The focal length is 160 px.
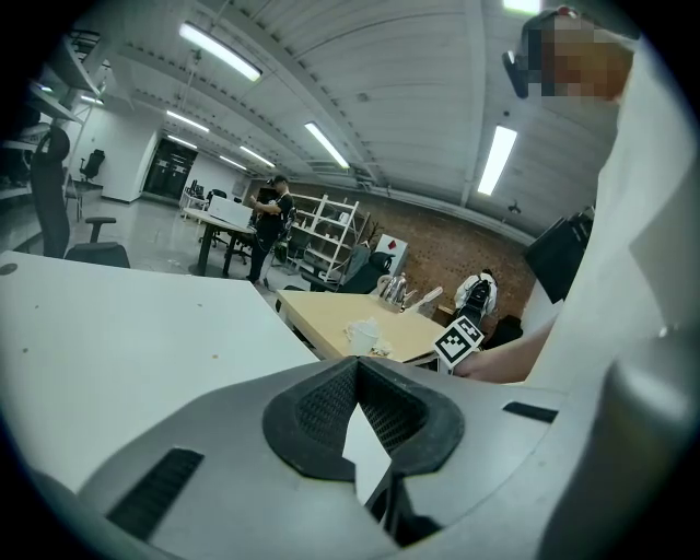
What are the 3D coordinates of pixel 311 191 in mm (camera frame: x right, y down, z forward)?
(-1350, -2687, 4795)

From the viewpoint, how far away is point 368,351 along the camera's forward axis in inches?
16.09

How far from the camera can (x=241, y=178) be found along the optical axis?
4452 mm

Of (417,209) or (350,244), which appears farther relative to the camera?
(350,244)

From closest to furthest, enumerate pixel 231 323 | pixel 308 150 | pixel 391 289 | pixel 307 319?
1. pixel 231 323
2. pixel 307 319
3. pixel 391 289
4. pixel 308 150

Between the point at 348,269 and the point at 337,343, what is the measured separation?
3089mm

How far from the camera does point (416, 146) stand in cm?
207.1

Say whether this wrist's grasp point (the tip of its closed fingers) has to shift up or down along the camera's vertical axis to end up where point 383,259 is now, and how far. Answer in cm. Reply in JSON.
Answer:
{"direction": "up", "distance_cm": 19.1}

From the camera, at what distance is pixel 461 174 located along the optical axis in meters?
2.197

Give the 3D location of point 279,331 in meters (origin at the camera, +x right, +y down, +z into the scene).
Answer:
(-0.172, 0.127, 0.352)

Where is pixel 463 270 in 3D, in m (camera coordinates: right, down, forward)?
(2.175, -0.128, 2.960)

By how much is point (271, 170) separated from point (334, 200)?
2.358 meters

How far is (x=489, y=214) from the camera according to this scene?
2.776 metres

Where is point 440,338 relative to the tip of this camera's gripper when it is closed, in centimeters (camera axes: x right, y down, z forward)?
(16.2, 6.8, 18.5)

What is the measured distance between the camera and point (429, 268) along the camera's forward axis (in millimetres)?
3257

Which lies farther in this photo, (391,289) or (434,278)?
(434,278)

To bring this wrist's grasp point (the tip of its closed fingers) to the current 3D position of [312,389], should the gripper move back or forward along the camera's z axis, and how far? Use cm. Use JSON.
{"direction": "back", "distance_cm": 3.7}

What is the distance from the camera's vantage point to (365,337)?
15.31 inches

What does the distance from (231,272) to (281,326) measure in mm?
2375

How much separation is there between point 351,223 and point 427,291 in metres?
2.199

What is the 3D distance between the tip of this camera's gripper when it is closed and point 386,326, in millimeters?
622

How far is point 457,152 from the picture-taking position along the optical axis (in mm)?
1786

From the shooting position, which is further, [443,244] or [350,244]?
[350,244]

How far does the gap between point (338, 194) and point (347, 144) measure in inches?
65.72

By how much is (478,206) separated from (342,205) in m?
2.877

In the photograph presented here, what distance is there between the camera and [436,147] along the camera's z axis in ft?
6.195

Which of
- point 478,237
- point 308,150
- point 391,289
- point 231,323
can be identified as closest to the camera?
point 231,323
